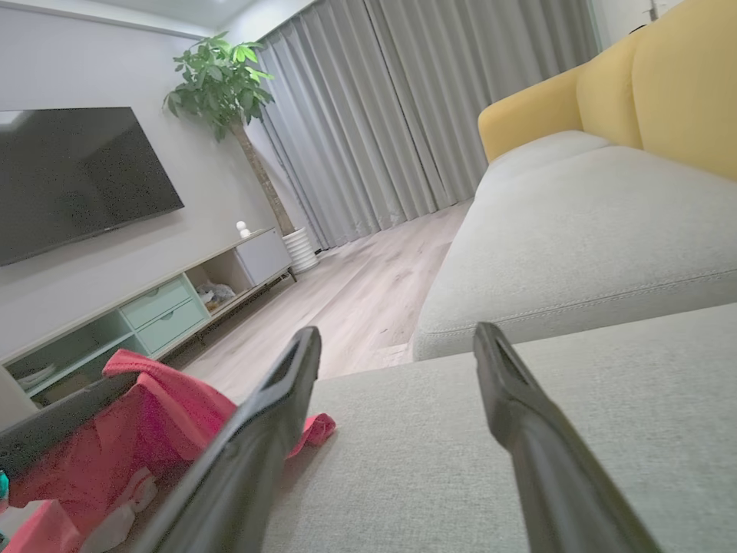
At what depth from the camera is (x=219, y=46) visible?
3.073 metres

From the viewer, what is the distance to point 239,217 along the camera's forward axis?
332.5 cm

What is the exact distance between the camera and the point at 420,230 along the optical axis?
3113mm

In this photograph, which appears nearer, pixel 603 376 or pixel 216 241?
pixel 603 376

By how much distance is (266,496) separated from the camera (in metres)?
0.067

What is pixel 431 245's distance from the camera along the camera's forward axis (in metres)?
2.505

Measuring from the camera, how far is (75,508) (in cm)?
28.3

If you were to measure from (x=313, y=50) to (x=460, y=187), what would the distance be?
1797 mm

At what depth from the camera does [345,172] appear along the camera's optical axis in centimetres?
388.1

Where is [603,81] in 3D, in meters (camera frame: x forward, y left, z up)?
(1.490, -0.931, 0.775)

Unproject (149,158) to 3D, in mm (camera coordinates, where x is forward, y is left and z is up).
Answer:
(2660, 1456, 781)

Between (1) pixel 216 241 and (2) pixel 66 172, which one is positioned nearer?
(2) pixel 66 172

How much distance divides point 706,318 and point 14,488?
53.5 cm

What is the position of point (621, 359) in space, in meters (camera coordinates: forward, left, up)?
(0.272, -0.193, -0.063)

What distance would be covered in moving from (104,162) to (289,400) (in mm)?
2867

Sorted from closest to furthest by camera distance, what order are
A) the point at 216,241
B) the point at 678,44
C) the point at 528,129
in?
the point at 678,44 < the point at 528,129 < the point at 216,241

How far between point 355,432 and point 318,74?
12.735 ft

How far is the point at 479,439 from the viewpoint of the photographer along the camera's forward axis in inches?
9.85

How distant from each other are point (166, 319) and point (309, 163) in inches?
92.09

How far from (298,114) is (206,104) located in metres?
0.992

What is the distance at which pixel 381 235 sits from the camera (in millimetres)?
3666

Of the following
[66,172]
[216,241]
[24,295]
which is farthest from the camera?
[216,241]

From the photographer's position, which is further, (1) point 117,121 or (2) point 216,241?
(2) point 216,241
